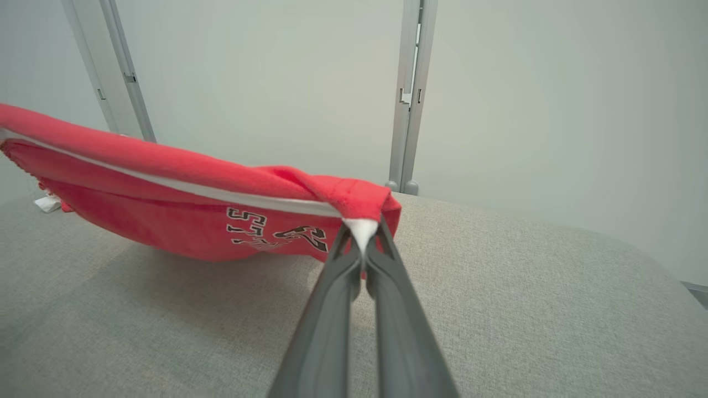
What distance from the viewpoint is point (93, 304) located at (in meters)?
0.258

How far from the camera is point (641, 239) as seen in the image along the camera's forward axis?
2.161 ft

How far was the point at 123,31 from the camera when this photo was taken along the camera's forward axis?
33.80 inches

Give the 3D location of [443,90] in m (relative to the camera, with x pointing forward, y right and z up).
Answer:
(0.659, 0.214, 0.257)

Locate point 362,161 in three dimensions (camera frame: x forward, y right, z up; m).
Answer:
(0.797, 0.021, 0.105)

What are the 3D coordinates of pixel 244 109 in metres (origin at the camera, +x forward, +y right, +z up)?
(0.848, -0.346, 0.276)

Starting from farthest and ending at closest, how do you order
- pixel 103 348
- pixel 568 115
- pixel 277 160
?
pixel 277 160, pixel 568 115, pixel 103 348

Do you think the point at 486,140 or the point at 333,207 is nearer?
the point at 333,207

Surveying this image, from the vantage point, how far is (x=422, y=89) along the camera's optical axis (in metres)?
0.673

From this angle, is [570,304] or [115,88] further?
[115,88]

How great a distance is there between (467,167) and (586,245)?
1.251 feet

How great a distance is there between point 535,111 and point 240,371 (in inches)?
28.56

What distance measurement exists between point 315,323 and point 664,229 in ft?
3.120

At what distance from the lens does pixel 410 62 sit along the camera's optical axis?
64.8cm

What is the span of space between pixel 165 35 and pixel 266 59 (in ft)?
1.197

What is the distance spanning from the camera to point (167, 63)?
0.863 metres

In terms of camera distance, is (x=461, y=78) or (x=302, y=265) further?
(x=461, y=78)

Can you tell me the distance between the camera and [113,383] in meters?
0.201

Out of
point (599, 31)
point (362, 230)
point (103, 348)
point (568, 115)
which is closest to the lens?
point (362, 230)

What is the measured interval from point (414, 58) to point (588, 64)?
14.17 inches

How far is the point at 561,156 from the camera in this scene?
640 millimetres

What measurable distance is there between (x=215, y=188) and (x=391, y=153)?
67.8 centimetres

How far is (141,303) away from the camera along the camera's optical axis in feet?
0.844
